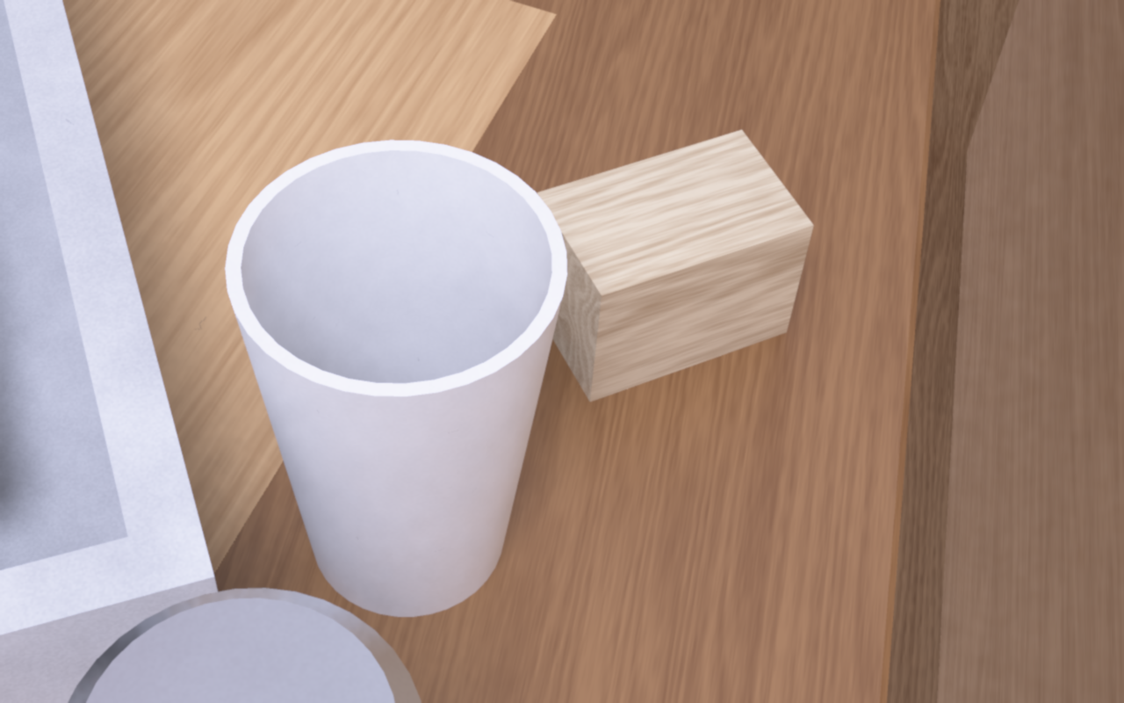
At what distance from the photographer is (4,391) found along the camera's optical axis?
0.42 m

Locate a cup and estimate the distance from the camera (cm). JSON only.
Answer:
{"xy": [399, 309], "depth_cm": 38.1}

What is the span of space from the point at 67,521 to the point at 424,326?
0.335ft

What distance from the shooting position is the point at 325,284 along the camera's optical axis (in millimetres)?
366

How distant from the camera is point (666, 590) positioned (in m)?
0.40

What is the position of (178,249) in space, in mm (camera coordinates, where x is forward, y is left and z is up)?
(462, 108, 29)

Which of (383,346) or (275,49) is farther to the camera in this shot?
(275,49)

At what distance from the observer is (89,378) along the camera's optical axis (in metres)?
0.43

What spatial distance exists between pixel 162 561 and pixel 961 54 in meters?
1.72

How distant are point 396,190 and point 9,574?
0.11 m

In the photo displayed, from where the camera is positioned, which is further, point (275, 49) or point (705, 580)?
point (275, 49)

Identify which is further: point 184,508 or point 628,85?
point 628,85

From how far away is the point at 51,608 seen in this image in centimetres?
30.6

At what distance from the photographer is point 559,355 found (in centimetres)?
44.6

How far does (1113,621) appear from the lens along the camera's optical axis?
90.8cm

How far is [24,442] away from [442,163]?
0.14m

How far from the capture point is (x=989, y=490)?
132.7 centimetres

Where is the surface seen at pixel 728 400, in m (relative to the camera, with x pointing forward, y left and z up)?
(0.439, -0.045, -0.013)
